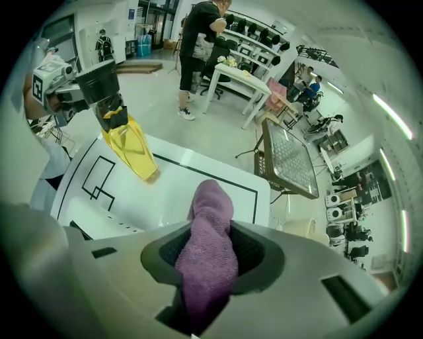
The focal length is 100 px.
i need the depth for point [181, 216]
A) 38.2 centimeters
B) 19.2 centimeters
B) 19.2 centimeters
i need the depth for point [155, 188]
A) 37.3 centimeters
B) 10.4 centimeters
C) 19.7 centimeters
C) 19.7 centimeters
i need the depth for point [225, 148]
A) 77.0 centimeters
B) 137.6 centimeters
B) 137.6 centimeters
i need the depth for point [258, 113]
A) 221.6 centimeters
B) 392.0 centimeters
A) 221.6 centimeters
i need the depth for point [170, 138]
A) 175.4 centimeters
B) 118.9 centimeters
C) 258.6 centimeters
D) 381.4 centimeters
B) 118.9 centimeters
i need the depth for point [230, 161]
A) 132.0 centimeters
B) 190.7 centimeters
A) 132.0 centimeters
